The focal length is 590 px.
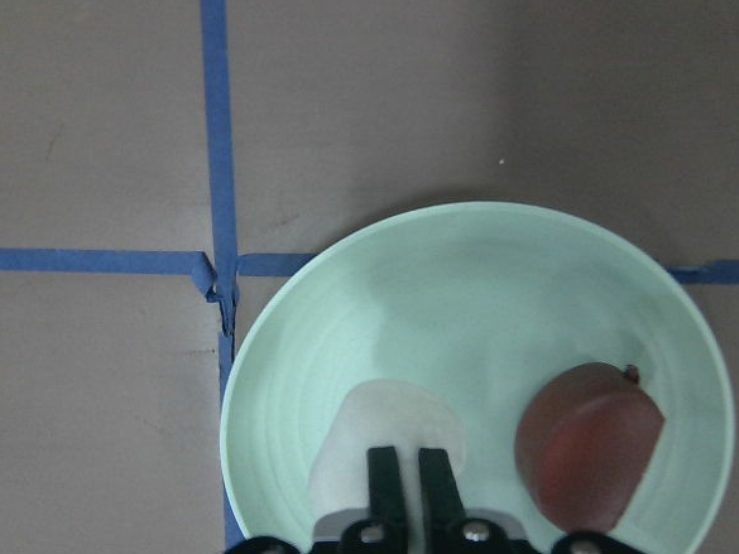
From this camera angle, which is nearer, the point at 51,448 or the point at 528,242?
the point at 528,242

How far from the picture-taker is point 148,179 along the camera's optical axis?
0.239 m

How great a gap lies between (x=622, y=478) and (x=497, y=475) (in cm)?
5.6

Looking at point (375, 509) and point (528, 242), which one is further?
point (528, 242)

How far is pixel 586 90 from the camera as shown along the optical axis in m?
0.224

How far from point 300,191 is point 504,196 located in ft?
0.269

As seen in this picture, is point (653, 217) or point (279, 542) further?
point (653, 217)

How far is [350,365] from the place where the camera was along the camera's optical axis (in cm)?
24.3

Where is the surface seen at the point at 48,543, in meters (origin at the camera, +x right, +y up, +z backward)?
(-0.155, -0.129, -0.279)

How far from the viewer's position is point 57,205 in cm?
24.2

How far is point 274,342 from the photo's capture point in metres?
0.228

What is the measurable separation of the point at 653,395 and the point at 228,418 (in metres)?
0.170

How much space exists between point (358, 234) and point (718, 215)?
0.142 m

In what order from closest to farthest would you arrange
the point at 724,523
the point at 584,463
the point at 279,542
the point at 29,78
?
the point at 279,542 → the point at 584,463 → the point at 29,78 → the point at 724,523

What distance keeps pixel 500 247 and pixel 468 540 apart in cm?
13.4

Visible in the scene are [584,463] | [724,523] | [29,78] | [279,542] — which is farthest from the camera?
[724,523]

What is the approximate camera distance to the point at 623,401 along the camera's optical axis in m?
0.214

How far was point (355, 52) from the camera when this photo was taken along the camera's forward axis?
22.4 centimetres

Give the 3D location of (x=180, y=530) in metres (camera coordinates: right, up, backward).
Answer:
(-0.089, -0.120, -0.274)

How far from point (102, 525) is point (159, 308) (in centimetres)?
11.3

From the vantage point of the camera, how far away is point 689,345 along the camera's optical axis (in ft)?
0.729

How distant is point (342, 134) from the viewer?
0.231 metres

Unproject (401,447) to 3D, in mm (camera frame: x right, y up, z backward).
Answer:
(9, -51, -174)
